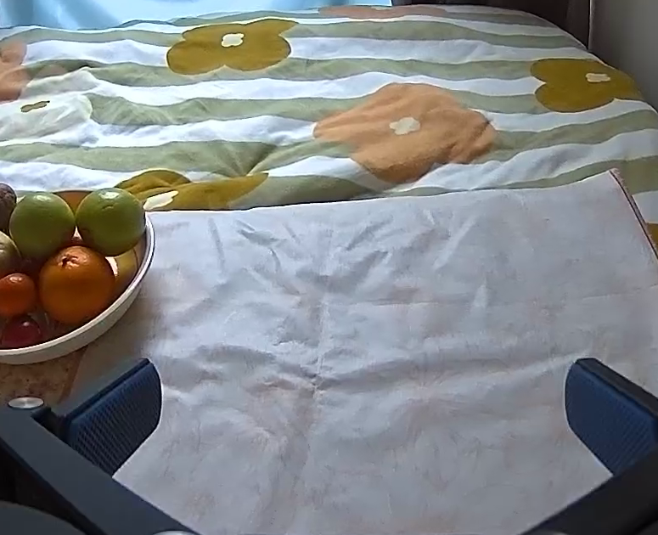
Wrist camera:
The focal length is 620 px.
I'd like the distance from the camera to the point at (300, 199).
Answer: Depth: 867 mm.
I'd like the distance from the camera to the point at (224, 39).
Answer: Depth: 1251 mm.
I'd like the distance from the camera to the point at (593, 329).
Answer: Depth: 435 mm.
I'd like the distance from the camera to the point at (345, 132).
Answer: Depth: 1000 mm.
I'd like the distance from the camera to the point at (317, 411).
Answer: Depth: 403 mm.
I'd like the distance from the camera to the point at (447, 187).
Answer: Depth: 902 mm.
